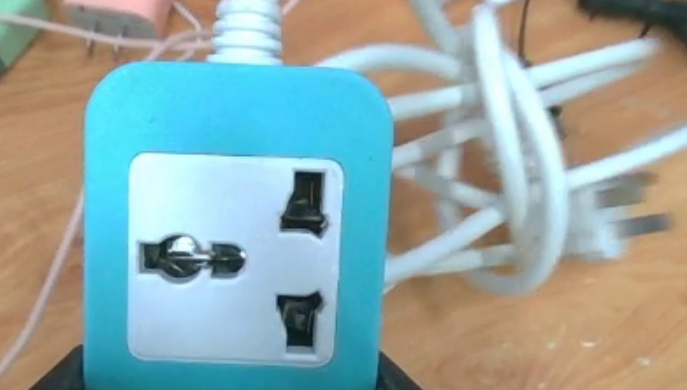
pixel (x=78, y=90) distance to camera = 12.8 inches
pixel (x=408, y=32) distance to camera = 13.6 inches
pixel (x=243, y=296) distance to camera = 4.5 inches
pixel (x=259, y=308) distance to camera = 4.5 inches
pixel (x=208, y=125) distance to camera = 4.5 inches
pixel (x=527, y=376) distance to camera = 11.6 inches
